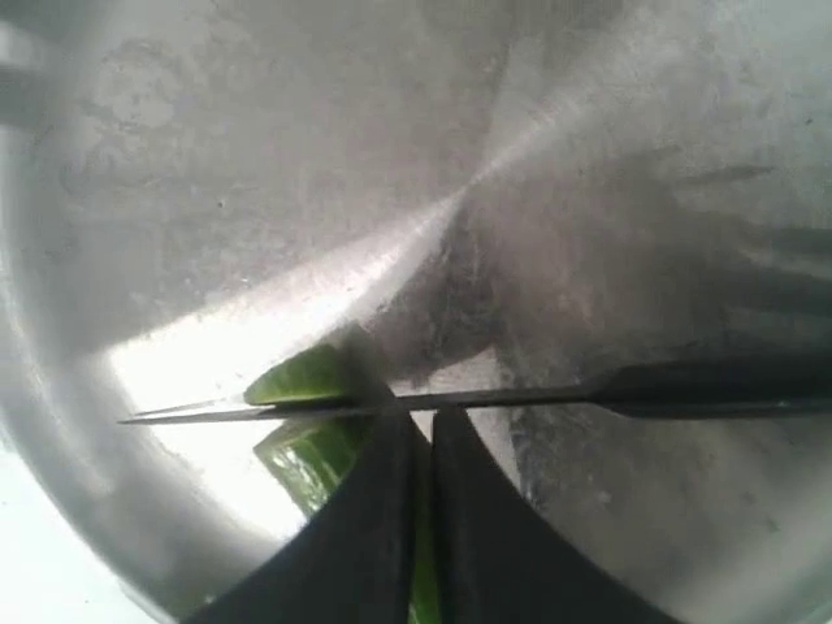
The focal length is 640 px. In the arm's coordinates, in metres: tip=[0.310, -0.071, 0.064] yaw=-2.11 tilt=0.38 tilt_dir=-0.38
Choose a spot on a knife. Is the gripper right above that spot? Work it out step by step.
Knife: pixel (520, 395)
Spot straight below the gripper: (431, 410)
Error right in the image ≈ 0.023 m
Error up in the image ≈ 0.004 m
Image right, in the arm's axes = (cos(yaw), sin(yaw)) = (cos(-2.11), sin(-2.11)) = (-0.513, -0.858)
Image up, in the arm's axes = (-sin(yaw), cos(yaw)) = (0.858, -0.513)
Move = error right × image right + error up × image up = 0.023 × (-0.513, -0.858) + 0.004 × (0.858, -0.513) = (-0.008, -0.022) m
Goal = tip + move = (0.310, -0.071) + (-0.008, -0.022) = (0.302, -0.093) m
Distance to move = √((-0.008)² + (-0.022)²) = 0.023 m
Lined up (within 0.02 m)? 0.023 ≥ 0.02, so no
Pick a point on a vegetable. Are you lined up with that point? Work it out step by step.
Vegetable: pixel (300, 378)
Spot straight below the gripper: (431, 410)
Error right in the image ≈ -0.028 m
Error up in the image ≈ 0.011 m
Image right, in the arm's axes = (cos(yaw), sin(yaw)) = (cos(-2.11), sin(-2.11)) = (-0.513, -0.858)
Image up, in the arm's axes = (-sin(yaw), cos(yaw)) = (0.858, -0.513)
Move = error right × image right + error up × image up = -0.028 × (-0.513, -0.858) + 0.011 × (0.858, -0.513) = (0.024, 0.018) m
Goal = tip + move = (0.310, -0.071) + (0.024, 0.018) = (0.334, -0.053) m
Distance to move = √(0.024² + 0.018²) = 0.030 m
Lined up (within 0.02 m)? 0.030 ≥ 0.02, so no
